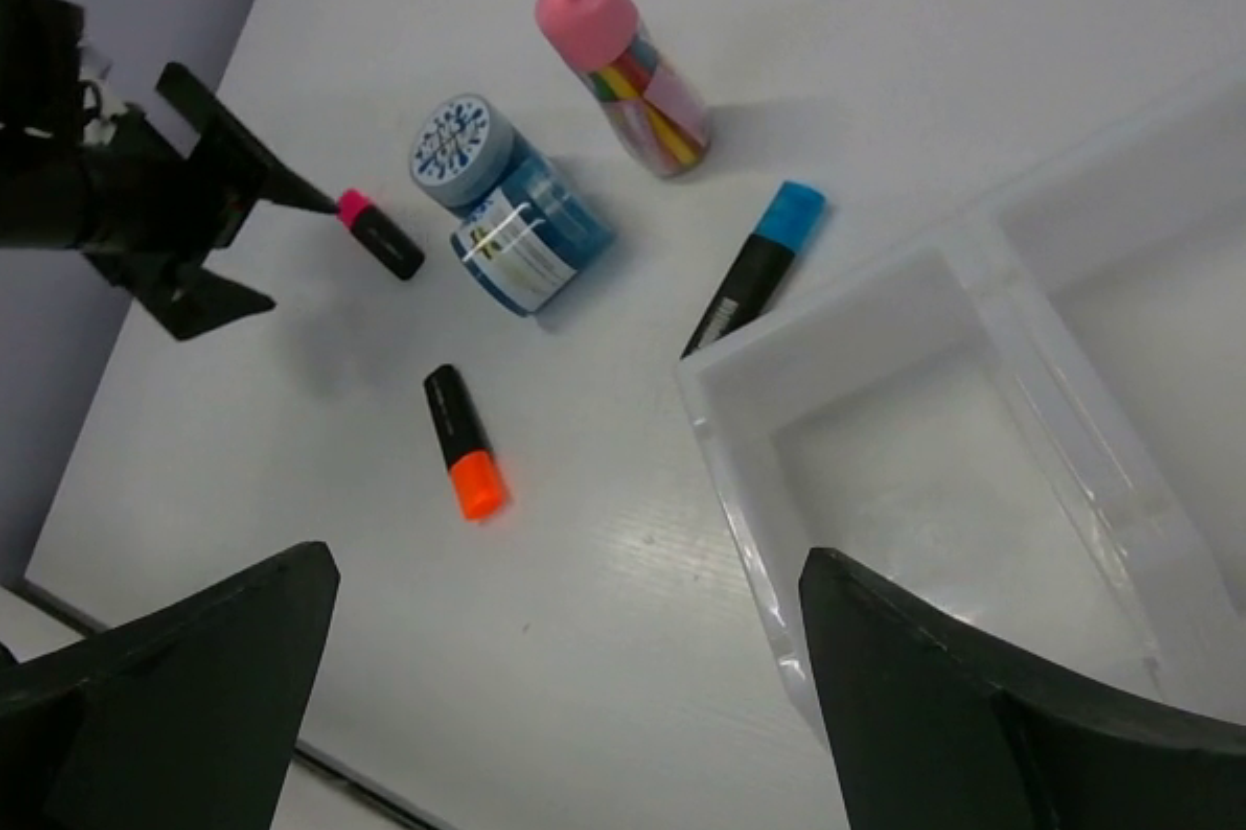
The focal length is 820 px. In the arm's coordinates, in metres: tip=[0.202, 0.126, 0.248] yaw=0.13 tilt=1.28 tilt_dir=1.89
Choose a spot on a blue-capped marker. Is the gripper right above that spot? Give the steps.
Blue-capped marker: at (793, 218)
Where the gripper would land: (886, 673)
Offset right in the image ≈ -0.016 m
Offset up in the image ≈ 0.216 m
Image right, in the arm's axes = (cos(yaw), sin(yaw)) = (cos(0.13), sin(0.13)) = (0.992, 0.130)
Image up, in the arm's axes = (-sin(yaw), cos(yaw)) = (-0.130, 0.992)
Move = offset right × image right + offset up × image up = -0.016 × (0.992, 0.130) + 0.216 × (-0.130, 0.992) = (-0.044, 0.212) m
Target = tip + move = (0.202, 0.126) + (-0.044, 0.212) = (0.158, 0.338) m
Length of the move = √((-0.044)² + 0.212²) = 0.217 m
Lined up (within 0.02 m)? 0.217 ≥ 0.02, so no
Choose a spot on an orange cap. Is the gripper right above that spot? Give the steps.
Orange cap: at (477, 479)
Where the gripper would land: (886, 673)
Offset right in the image ≈ -0.208 m
Offset up in the image ≈ 0.114 m
Image right, in the arm's axes = (cos(yaw), sin(yaw)) = (cos(0.13), sin(0.13)) = (0.992, 0.130)
Image up, in the arm's axes = (-sin(yaw), cos(yaw)) = (-0.130, 0.992)
Move = offset right × image right + offset up × image up = -0.208 × (0.992, 0.130) + 0.114 × (-0.130, 0.992) = (-0.221, 0.086) m
Target = tip + move = (0.202, 0.126) + (-0.221, 0.086) = (-0.019, 0.212) m
Length of the move = √((-0.221)² + 0.086²) = 0.237 m
Lined up (within 0.02 m)? 0.237 ≥ 0.02, so no
